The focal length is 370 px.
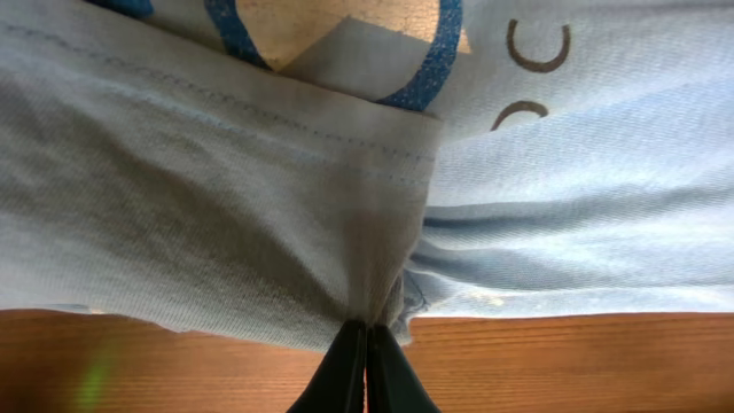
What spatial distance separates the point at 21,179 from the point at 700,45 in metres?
0.17

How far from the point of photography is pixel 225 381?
0.674 ft

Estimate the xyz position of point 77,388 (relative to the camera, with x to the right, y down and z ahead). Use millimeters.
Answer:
(-154, 96, 196)

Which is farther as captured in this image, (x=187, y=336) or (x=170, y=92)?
(x=187, y=336)

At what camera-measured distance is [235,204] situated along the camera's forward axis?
4.35 inches

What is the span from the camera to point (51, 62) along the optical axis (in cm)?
8.6

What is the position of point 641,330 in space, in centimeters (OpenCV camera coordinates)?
(15.9, 7.1, 21.4)

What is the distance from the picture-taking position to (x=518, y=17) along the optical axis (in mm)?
81

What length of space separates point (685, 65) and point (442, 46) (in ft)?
0.19

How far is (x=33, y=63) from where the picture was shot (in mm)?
86

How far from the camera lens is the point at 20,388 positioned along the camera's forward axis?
19.0 cm

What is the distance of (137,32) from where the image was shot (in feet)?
0.27

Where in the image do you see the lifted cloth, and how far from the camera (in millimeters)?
(231, 207), 111 millimeters

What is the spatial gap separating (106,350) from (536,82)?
0.21m

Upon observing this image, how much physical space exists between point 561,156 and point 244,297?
106mm

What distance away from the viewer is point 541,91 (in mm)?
89

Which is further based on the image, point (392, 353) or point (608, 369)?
point (608, 369)

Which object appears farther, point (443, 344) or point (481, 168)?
point (443, 344)
